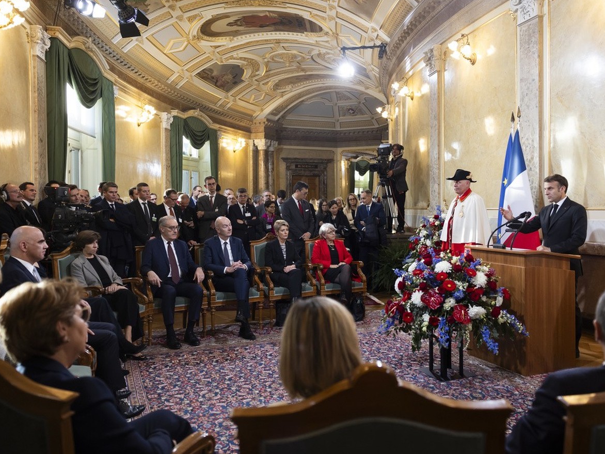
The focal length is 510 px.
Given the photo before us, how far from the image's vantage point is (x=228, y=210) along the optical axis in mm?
8174

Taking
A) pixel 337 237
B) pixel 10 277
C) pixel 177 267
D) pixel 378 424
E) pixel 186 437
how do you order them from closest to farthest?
1. pixel 378 424
2. pixel 186 437
3. pixel 10 277
4. pixel 177 267
5. pixel 337 237

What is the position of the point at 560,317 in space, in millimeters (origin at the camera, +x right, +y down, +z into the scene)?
(1848, 650, 3608)

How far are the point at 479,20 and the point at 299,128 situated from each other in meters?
12.4

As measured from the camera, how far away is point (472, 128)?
6753 millimetres

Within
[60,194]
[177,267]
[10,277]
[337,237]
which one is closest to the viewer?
[10,277]

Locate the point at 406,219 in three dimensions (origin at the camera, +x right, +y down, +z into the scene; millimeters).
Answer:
(1970, -139, 9585)

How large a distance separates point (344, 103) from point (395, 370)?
15645mm

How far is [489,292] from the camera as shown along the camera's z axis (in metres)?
3.61

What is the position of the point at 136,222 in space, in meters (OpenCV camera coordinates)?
(-2.11, -0.06, 6.57)

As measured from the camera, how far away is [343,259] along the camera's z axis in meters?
5.91

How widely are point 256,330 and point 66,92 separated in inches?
195

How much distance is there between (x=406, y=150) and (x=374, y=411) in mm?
9003

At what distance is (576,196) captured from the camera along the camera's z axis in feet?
16.6

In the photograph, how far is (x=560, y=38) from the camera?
5.18 m

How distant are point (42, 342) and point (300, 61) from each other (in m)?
13.7

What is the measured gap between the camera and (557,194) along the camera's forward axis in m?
4.27

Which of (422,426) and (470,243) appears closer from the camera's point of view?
(422,426)

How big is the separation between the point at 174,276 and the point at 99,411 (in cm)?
370

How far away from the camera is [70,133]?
8.80m

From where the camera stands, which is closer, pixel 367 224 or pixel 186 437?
pixel 186 437

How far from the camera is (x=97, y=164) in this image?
9.55 meters
